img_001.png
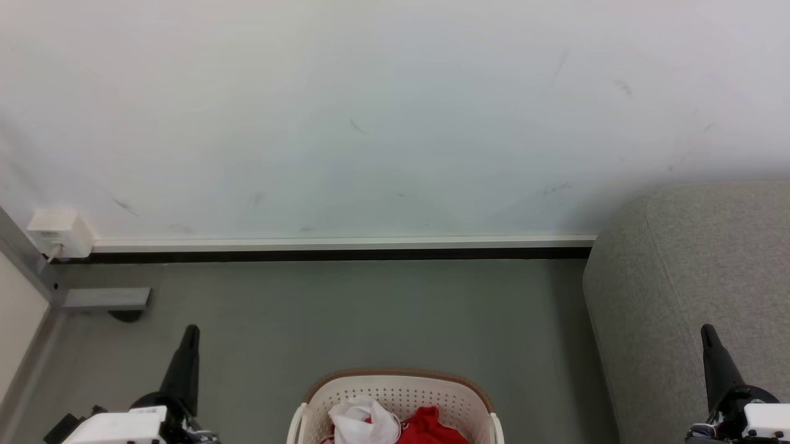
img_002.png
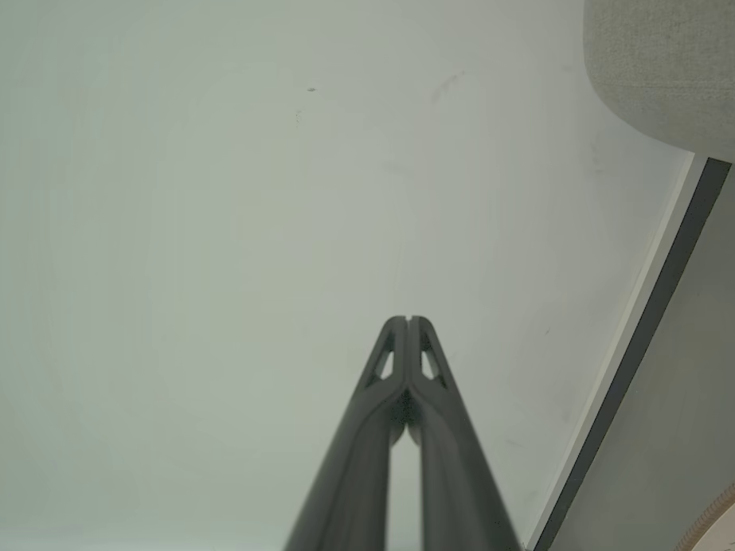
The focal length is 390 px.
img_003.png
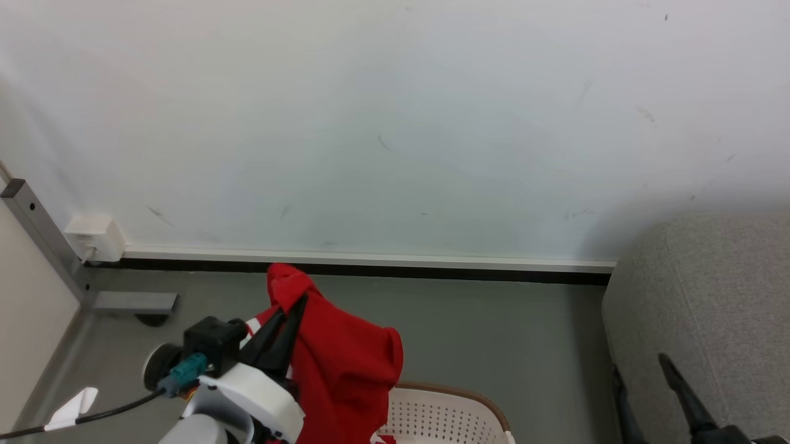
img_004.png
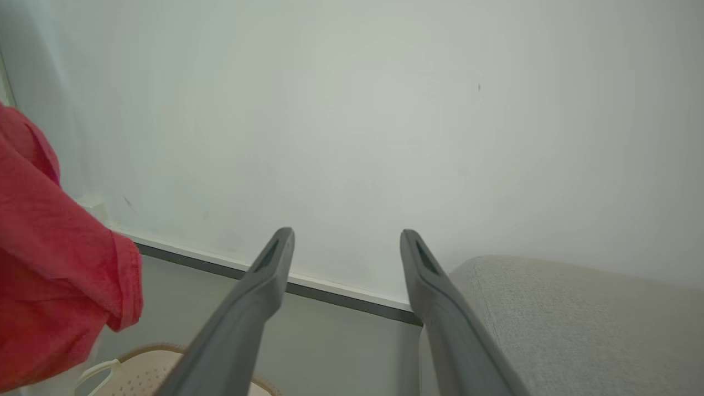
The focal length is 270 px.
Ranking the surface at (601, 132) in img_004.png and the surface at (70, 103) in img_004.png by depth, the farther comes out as the surface at (70, 103) in img_004.png.
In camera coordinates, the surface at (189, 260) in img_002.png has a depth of 0.61 metres.
